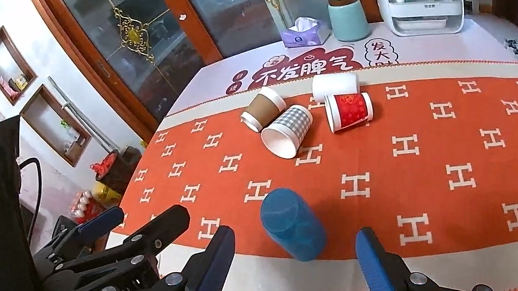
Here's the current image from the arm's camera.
> When rendering a z-buffer whose values increase with distance from the camera, which has the smaller value, the blue cup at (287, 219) or the teal canister?
the blue cup
> In a depth visualization where nearer surfaces are drawn brighter, which would appear brighter, the blue cup or the teal canister?
the blue cup
> Is the teal canister most distant from the left or right edge of the photo?
left
> Ranked by vertical place in the image, with rank 1 nearest the top edge, which of the blue cup or the teal canister has the higher-numbered rank?
the blue cup
> Reading the photo right to left like a line of Arabic text, do you come to the teal canister before or after the photo's centre?
before
